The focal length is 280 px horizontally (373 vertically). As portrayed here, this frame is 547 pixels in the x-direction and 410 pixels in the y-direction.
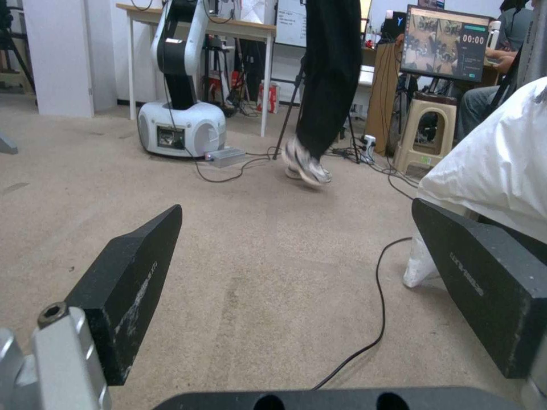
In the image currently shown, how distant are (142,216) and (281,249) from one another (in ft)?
1.84

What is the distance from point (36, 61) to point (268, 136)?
1.79m

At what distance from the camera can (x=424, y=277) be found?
35.59 inches

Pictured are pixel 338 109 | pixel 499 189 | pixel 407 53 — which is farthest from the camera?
pixel 407 53

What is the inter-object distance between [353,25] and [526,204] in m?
0.94

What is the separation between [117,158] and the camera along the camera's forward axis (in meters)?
1.58

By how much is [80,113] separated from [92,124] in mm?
223

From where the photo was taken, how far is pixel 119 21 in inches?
100.30

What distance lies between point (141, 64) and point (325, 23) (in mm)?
2045

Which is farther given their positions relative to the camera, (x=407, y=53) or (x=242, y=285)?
(x=407, y=53)

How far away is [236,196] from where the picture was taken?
4.430ft

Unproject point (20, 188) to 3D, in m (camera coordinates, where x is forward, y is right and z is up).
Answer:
(1.161, -1.085, 0.054)

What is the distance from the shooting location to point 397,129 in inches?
92.92

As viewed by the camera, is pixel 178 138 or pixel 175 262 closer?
pixel 175 262

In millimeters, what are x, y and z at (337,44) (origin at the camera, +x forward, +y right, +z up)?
(1287, 291, 566)

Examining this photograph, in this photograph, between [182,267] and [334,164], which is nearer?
[182,267]

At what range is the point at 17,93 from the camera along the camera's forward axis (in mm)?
2660

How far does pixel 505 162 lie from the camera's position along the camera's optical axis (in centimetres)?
66.3

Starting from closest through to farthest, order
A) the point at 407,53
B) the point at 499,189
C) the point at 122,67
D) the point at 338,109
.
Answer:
the point at 499,189 < the point at 338,109 < the point at 407,53 < the point at 122,67

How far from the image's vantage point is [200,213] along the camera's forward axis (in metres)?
1.17

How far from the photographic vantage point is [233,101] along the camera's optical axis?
312.4 centimetres

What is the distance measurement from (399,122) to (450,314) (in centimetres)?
177.6

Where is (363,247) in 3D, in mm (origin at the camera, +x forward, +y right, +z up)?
(1106, 352, -129)
